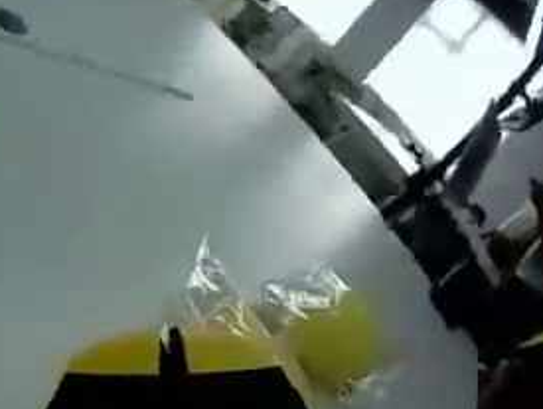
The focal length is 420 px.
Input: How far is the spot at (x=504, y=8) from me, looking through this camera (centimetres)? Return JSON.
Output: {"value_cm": 393}
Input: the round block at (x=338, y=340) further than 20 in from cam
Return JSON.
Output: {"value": false}
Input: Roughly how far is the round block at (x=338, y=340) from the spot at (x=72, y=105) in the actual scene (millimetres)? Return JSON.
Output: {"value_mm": 267}
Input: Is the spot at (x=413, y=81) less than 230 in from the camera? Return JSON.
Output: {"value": true}
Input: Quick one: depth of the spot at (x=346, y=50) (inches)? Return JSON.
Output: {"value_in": 189}
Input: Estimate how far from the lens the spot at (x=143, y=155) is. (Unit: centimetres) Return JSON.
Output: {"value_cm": 32}
